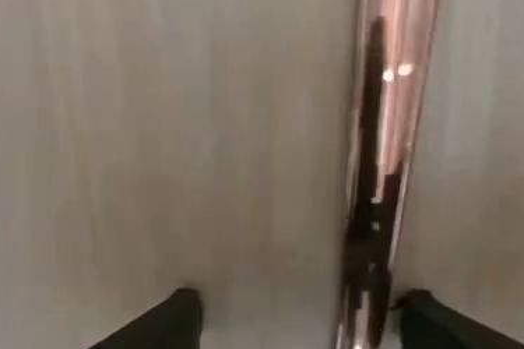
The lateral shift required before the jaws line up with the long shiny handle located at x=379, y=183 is 11 millimeters to the right.
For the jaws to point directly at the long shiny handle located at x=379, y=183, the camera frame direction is up.
